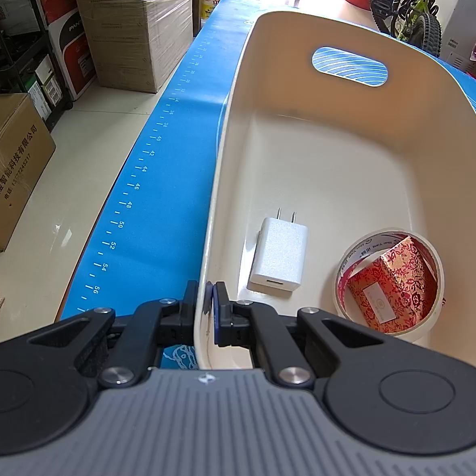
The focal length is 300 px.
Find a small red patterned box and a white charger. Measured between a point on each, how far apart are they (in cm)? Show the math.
Small red patterned box: pixel (392, 287), depth ~ 16.9 cm
White charger: pixel (277, 258), depth ~ 20.7 cm
Offset in the image plane ~ 7.5 cm
Depth offset = 20.7 - 16.9 = 3.8 cm
Distance = sqrt(offset in the image plane**2 + depth offset**2) = sqrt(7.5**2 + 3.8**2) = 8.4 cm
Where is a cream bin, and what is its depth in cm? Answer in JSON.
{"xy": [347, 33], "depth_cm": 21.6}
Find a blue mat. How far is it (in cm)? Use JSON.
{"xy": [163, 178], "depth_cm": 26.8}
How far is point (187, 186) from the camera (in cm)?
26.4
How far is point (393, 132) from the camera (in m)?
0.277
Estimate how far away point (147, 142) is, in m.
0.288
